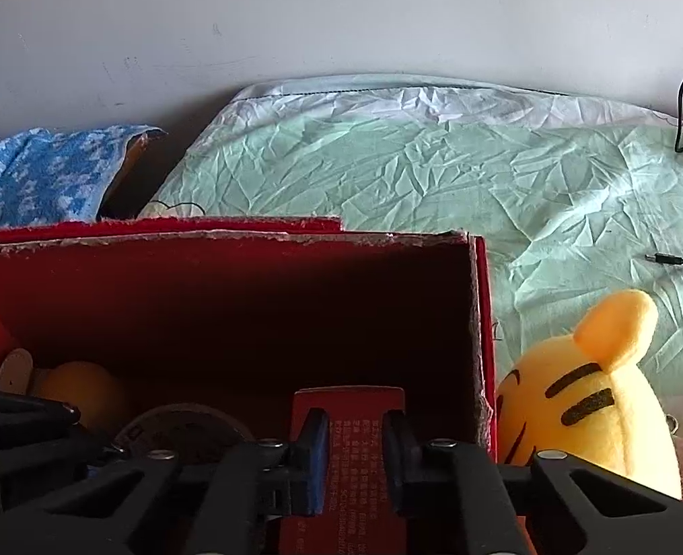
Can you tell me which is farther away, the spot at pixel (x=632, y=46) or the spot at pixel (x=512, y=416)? spot at pixel (x=632, y=46)
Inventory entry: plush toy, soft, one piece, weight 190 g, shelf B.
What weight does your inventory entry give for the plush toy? 190 g
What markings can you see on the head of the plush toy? Short black stripes
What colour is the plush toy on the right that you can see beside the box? Yellow
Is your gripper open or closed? My gripper is open.
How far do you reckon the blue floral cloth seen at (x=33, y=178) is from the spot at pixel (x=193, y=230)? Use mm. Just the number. 474
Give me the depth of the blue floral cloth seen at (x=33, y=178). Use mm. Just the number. 529
